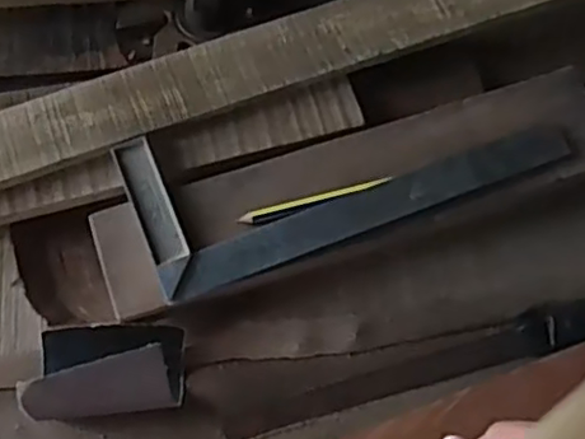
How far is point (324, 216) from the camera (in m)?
0.516
